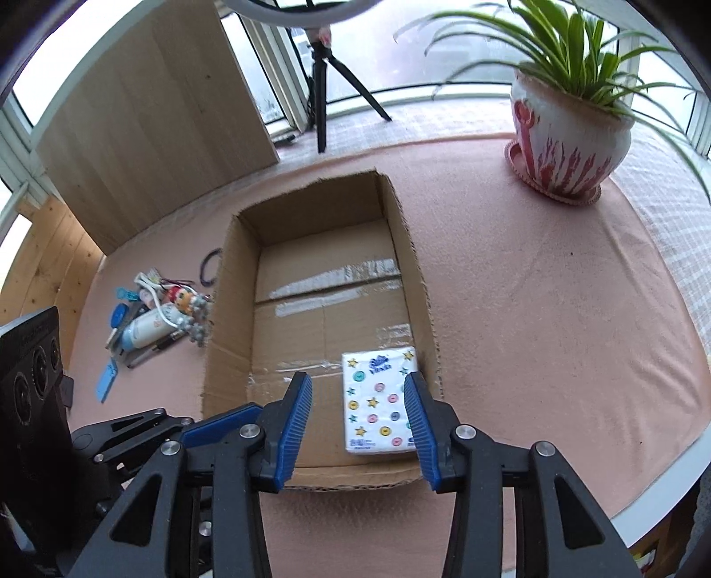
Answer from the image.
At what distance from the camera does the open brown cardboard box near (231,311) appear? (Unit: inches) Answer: Seen from the camera, the open brown cardboard box near (231,311) lies at a depth of 9.4 in.
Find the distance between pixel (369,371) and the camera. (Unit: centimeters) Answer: From the viewpoint of this photo, pixel (369,371) is 19.0 cm away.
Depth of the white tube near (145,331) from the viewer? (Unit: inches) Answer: The depth of the white tube near (145,331) is 11.2 in.
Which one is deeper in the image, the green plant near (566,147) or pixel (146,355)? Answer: Given pixel (146,355) and the green plant near (566,147), the farther one from the lens is pixel (146,355).
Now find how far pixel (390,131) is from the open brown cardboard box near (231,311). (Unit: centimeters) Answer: The open brown cardboard box near (231,311) and pixel (390,131) sit about 38.1 cm from each other.
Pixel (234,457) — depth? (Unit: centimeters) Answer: The camera sees pixel (234,457) at a depth of 6.4 cm.
